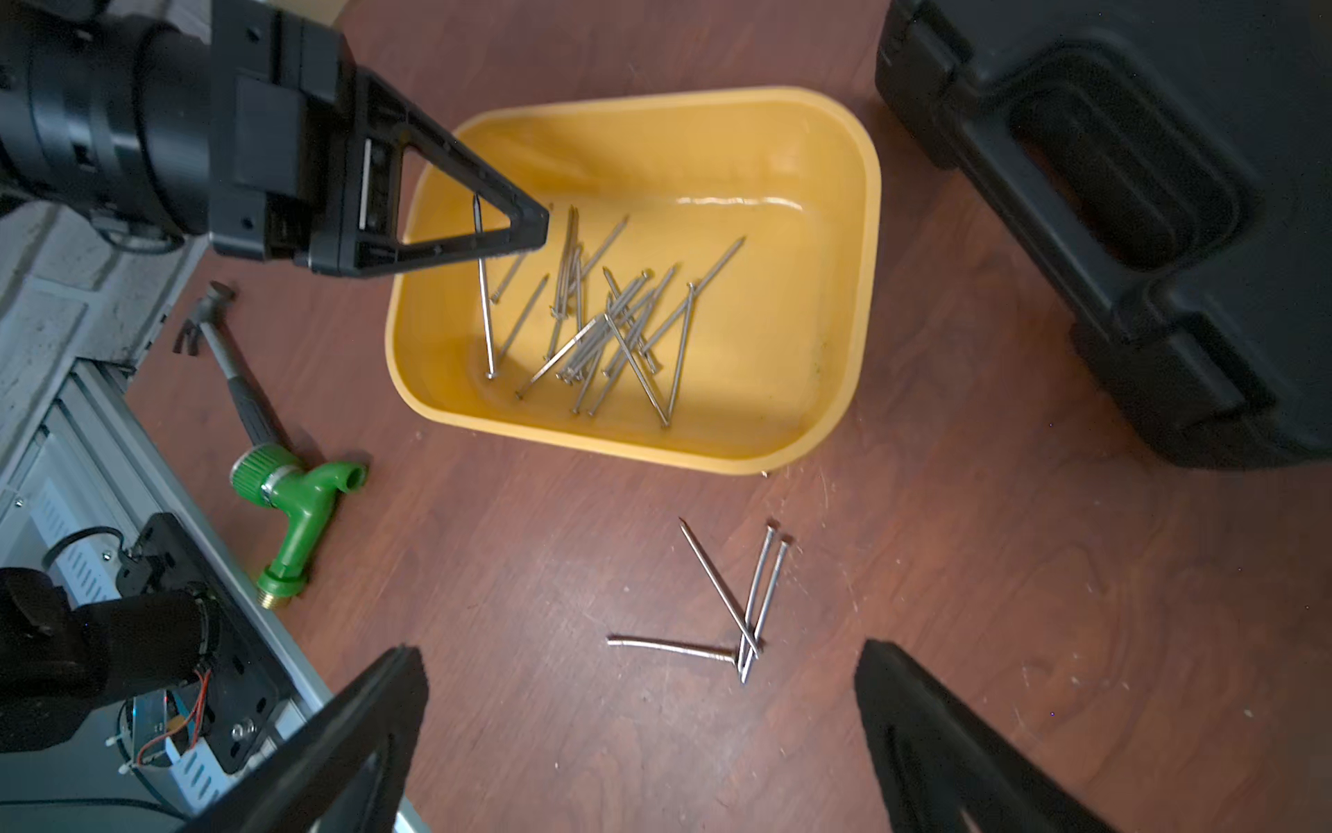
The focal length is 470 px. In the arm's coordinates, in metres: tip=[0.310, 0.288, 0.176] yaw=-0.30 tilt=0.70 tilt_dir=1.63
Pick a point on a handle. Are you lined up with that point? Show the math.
Handle: at (1154, 215)
Spot straight below the gripper: (733, 568)
Offset right in the image ≈ 0.173 m
Offset up in the image ≈ 0.138 m
Image right, in the arm's axes = (cos(yaw), sin(yaw)) = (cos(-0.30), sin(-0.30)) = (0.955, -0.296)
Image up, in the arm's axes = (-sin(yaw), cos(yaw)) = (0.296, 0.955)
Move = offset right × image right + offset up × image up = 0.173 × (0.955, -0.296) + 0.138 × (0.296, 0.955) = (0.206, 0.081) m
Goal = tip + move = (0.310, 0.288) + (0.206, 0.081) = (0.516, 0.369) m
Length of the move = √(0.206² + 0.081²) = 0.221 m
Lined up (within 0.02 m)? 0.221 ≥ 0.02, so no
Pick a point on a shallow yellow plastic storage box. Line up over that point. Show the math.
Shallow yellow plastic storage box: at (868, 215)
Spot straight below the gripper: (733, 568)
Offset right in the image ≈ 0.066 m
Offset up in the image ≈ 0.144 m
Image right, in the arm's axes = (cos(yaw), sin(yaw)) = (cos(-0.30), sin(-0.30)) = (0.955, -0.296)
Image up, in the arm's axes = (-sin(yaw), cos(yaw)) = (0.296, 0.955)
Move = offset right × image right + offset up × image up = 0.066 × (0.955, -0.296) + 0.144 × (0.296, 0.955) = (0.106, 0.118) m
Goal = tip + move = (0.310, 0.288) + (0.106, 0.118) = (0.416, 0.406) m
Length of the move = √(0.106² + 0.118²) = 0.159 m
Lined up before moving (within 0.02 m)? 0.159 ≥ 0.02, so no
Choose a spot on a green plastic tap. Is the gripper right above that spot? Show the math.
Green plastic tap: at (303, 498)
Spot straight below the gripper: (733, 568)
Offset right in the image ≈ -0.290 m
Offset up in the image ≈ 0.032 m
Image right, in the arm's axes = (cos(yaw), sin(yaw)) = (cos(-0.30), sin(-0.30)) = (0.955, -0.296)
Image up, in the arm's axes = (-sin(yaw), cos(yaw)) = (0.296, 0.955)
Move = offset right × image right + offset up × image up = -0.290 × (0.955, -0.296) + 0.032 × (0.296, 0.955) = (-0.267, 0.116) m
Goal = tip + move = (0.310, 0.288) + (-0.267, 0.116) = (0.043, 0.404) m
Length of the move = √((-0.267)² + 0.116²) = 0.291 m
Lined up (within 0.02 m)? 0.291 ≥ 0.02, so no
